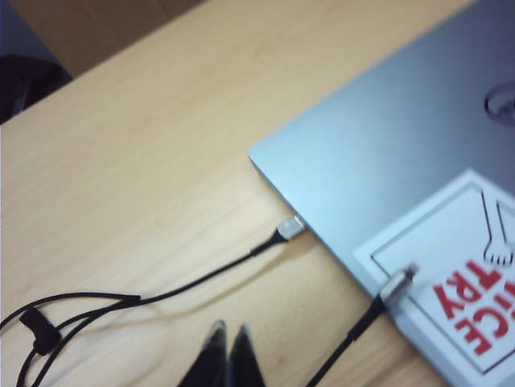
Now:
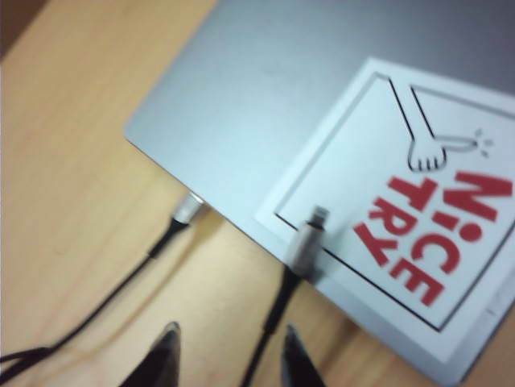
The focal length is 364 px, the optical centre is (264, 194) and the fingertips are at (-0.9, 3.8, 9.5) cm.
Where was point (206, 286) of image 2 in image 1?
[289, 292]
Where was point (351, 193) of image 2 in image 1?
[435, 262]
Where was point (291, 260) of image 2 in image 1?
[385, 295]
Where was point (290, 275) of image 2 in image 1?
[379, 305]
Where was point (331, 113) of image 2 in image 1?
[430, 199]
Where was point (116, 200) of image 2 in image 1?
[220, 200]
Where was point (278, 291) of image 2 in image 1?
[364, 314]
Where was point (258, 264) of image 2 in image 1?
[337, 288]
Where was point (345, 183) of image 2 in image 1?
[432, 253]
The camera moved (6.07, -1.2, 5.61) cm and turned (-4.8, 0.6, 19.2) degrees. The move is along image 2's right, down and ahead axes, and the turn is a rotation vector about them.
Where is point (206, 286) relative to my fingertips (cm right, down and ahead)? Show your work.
In image 1: (289, 292)
Lens distortion: small
Without the rotation = (289, 292) rotated by (4.8, -0.6, -19.2) degrees = (310, 248)
Shift in x = 310 - 206 = 104 px
Pixels from centre = 310 - 264 = 46 px
Depth = (focal length × move right - pixels from centre × move ahead) / shift = (364 × 6.07 - 46 × 5.61) / 104 = (2209.48 - 258.06) / 104 = 1951.42 / 104 = 18.8 cm
Right of the camera = (x - centre x) × depth / focal length = (206 - 264) × 18.8 / 364 = -3.0 cm
Down from the camera = (y - centre y) × depth / focal length = (286 - 194) × 18.8 / 364 = 4.8 cm
From the fingertips = (right, down, depth) - fingertips = (-3.0, 4.8, 18.8) - (-0.9, 3.8, 9.5) = (-2.1, 1.0, 9.3) cm
Is that point where the fingertips would close? no
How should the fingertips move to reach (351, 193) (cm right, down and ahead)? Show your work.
In image 1: (435, 262)
Lens distortion: small
Without the rotation = (435, 262) rotated by (4.8, -0.6, -19.2) degrees = (437, 173)
Shift in x = 437 - 351 = 86 px
Pixels from centre = 437 - 264 = 173 px
Depth = (focal length × move right - pixels from centre × move ahead) / shift = (364 × 6.07 - 173 × 5.61) / 86 = (2209.48 - 970.53) / 86 = 1238.95 / 86 = 14.4 cm
Right of the camera = (x - centre x) × depth / focal length = (351 - 264) × 14.4 / 364 = 3.4 cm
Down from the camera = (y - centre y) × depth / focal length = (193 - 194) × 14.4 / 364 = 0.0 cm
From the fingertips = (right, down, depth) - fingertips = (3.4, 0.0, 14.4) - (-0.9, 3.8, 9.5) = (4.3, -3.8, 4.9) cm
Is that point where the fingertips would close? no
